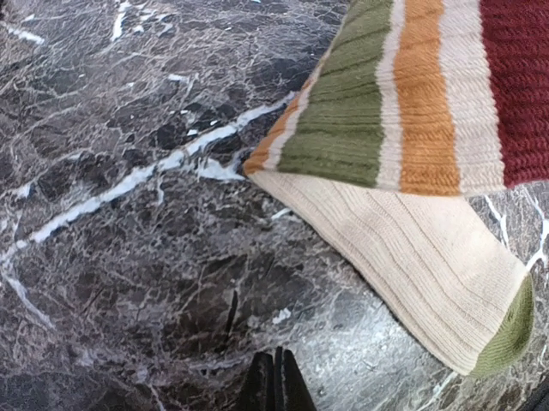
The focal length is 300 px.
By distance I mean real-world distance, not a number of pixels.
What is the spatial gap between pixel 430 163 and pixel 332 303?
7.6 centimetres

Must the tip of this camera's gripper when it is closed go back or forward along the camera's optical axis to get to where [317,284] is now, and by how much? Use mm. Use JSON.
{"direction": "forward", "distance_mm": 29}

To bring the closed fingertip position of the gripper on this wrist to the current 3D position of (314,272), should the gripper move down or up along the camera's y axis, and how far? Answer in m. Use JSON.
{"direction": "up", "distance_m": 0.024}

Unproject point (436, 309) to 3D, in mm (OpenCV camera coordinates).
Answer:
(82, 50, 122)

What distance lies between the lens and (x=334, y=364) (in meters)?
0.11

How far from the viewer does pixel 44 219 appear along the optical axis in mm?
106

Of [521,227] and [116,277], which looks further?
[521,227]

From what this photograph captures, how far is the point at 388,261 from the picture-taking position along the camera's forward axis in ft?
0.40

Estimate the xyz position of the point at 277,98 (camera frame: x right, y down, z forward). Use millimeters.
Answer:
(5, -53, 139)

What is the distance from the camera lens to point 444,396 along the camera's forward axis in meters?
0.11

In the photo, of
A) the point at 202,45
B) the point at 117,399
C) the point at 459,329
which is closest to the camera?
the point at 117,399

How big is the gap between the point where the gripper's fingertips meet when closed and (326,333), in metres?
0.03

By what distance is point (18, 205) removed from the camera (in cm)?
10.5

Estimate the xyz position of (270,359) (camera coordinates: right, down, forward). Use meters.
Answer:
(0.001, 0.062, 0.108)

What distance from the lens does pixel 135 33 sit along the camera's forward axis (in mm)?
137

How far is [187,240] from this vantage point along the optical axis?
0.12 metres

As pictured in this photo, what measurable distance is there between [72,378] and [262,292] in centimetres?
9.3

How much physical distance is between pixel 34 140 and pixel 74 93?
0.104 ft

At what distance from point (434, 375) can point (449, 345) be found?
0.058 ft

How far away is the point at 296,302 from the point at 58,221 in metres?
0.11

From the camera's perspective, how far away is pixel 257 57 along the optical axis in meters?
0.14

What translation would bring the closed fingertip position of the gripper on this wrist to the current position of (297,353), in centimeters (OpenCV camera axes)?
(1.0, 0.9, 2.0)

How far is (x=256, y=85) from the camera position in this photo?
5.48 inches

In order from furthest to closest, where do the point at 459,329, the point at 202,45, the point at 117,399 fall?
the point at 202,45 > the point at 459,329 > the point at 117,399

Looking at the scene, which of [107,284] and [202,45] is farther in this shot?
[202,45]

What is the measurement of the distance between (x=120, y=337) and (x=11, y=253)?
0.219 ft

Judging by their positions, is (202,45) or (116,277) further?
(202,45)
